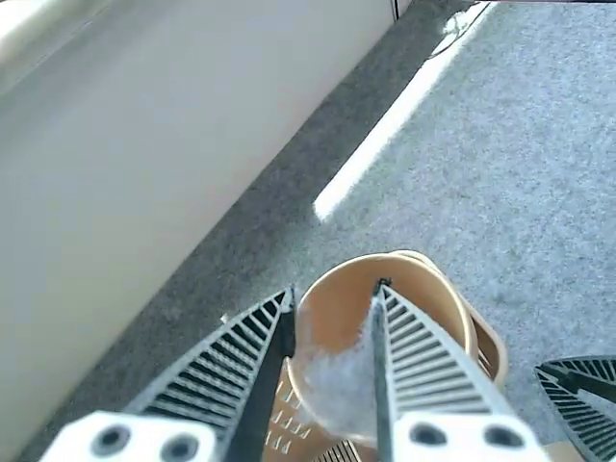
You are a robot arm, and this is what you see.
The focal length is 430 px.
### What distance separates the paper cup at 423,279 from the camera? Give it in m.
0.171

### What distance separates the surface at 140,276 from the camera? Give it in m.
0.446

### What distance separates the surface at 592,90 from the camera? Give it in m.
0.407

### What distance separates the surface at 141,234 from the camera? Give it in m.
0.430

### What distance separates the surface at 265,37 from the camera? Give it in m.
0.453

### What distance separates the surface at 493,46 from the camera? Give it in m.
0.492

